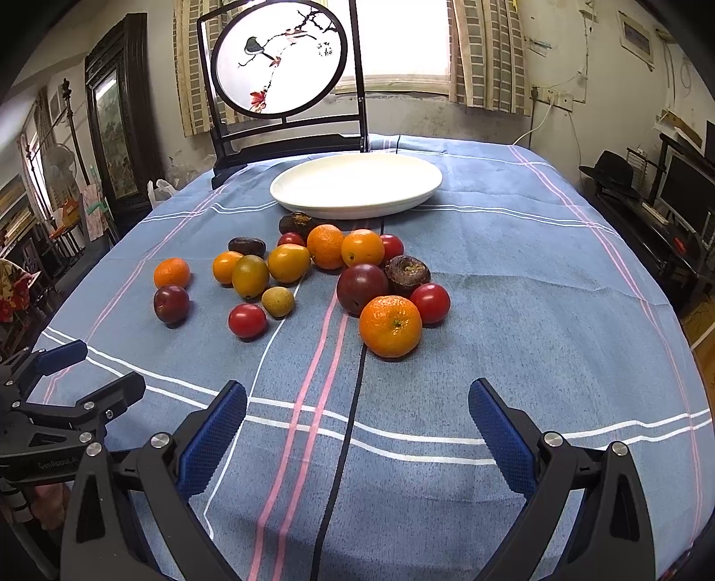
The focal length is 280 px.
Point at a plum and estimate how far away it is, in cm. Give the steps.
Pixel: (362, 288)
Opposite edges: (339, 302), (382, 270)
Size in pixels = √((382 - 339)² + (302 - 270)²) = 54 px
Physical size ≈ 4.1 cm
Distance from the camera = focal length · physical size / size in pixels = 280 · 4.1 / 54 = 21.3 cm
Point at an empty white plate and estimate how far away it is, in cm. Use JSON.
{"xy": [355, 183], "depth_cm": 41.8}
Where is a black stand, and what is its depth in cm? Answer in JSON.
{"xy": [298, 145], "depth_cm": 52.0}
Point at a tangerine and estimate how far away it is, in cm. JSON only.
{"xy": [390, 326], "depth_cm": 17.6}
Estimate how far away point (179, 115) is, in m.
1.035
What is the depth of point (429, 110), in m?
0.947
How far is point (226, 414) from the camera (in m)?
0.090
